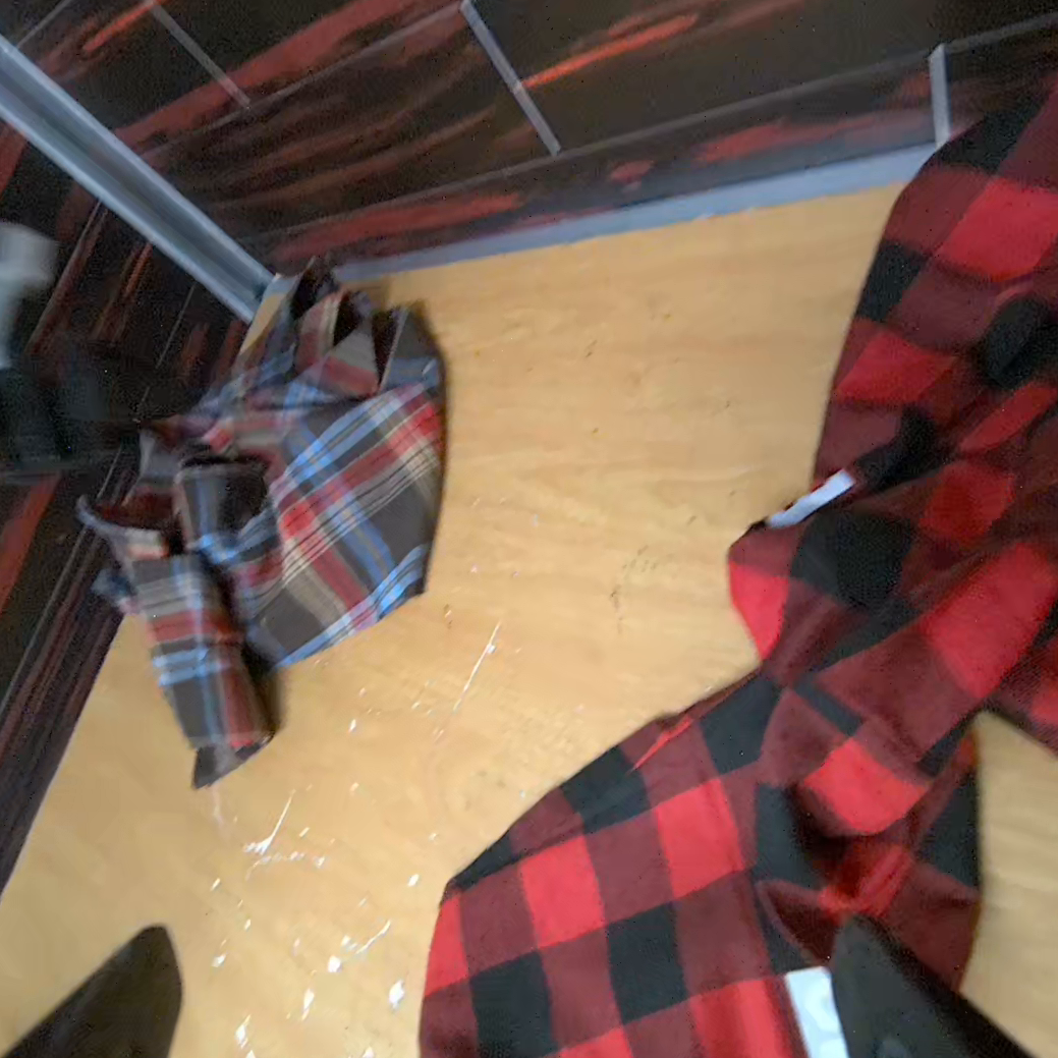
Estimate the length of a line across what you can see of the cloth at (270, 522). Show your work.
Actual size ≈ 28.4 cm
Edges: (150, 641), (438, 357)
Size in pixels = sqrt((438 - 150)^2 + (641 - 357)^2) = 404 px
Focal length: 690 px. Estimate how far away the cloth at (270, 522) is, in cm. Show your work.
Depth = focal length * actual size / size in pixels = 690 * 28.4 / 404 = 48.5 cm
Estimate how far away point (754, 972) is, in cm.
26.6
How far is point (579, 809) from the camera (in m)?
0.332
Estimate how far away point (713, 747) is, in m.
0.306
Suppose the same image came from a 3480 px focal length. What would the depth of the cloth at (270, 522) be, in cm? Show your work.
Depth = focal length * actual size / size in pixels = 3480 * 28.4 / 404 = 244.6 cm
